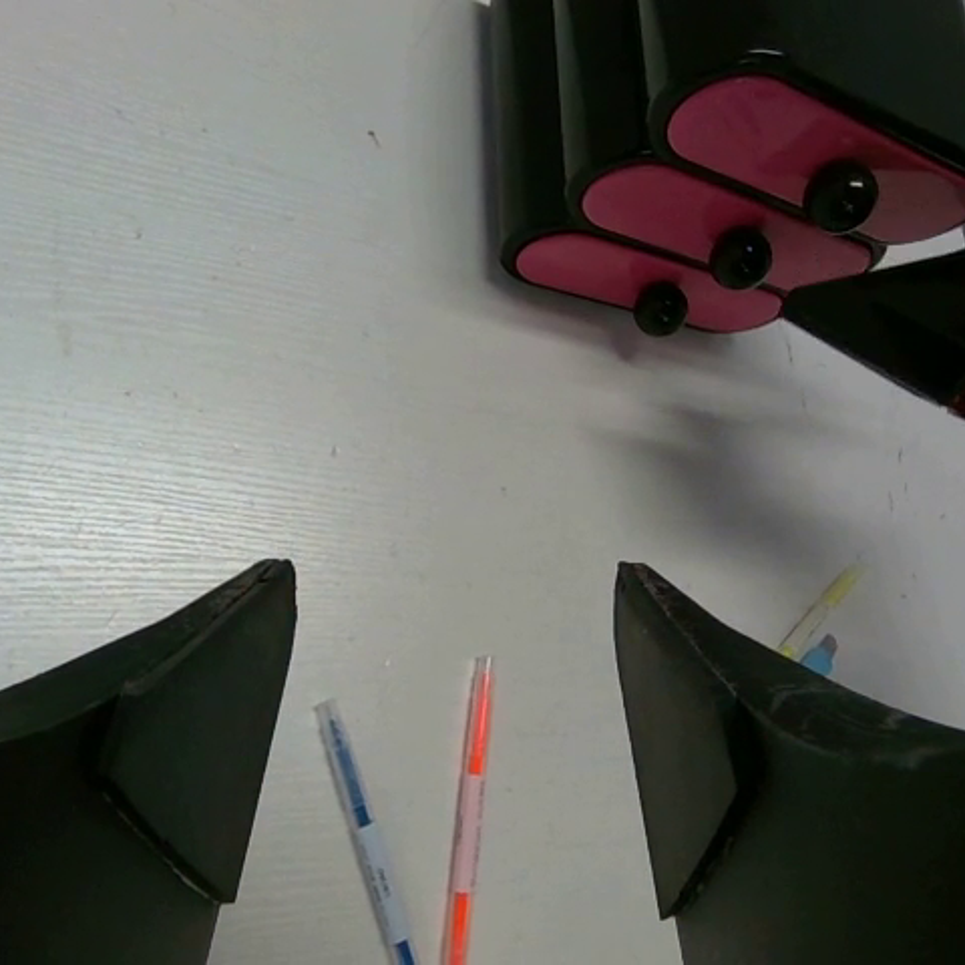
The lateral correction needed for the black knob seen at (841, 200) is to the right.
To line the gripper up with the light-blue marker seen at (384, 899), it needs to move 3.3 cm to the left.
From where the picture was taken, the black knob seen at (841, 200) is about 33.5 cm away.
